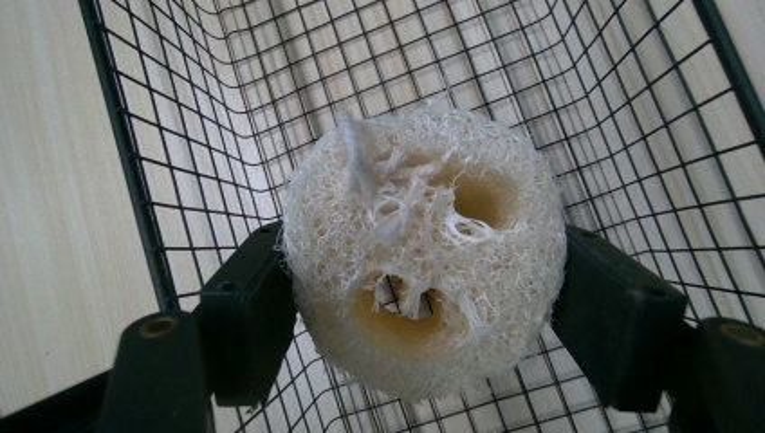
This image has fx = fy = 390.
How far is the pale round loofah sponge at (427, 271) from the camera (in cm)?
7.8
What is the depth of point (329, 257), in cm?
7.6
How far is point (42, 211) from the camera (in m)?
0.20
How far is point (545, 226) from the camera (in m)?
0.08
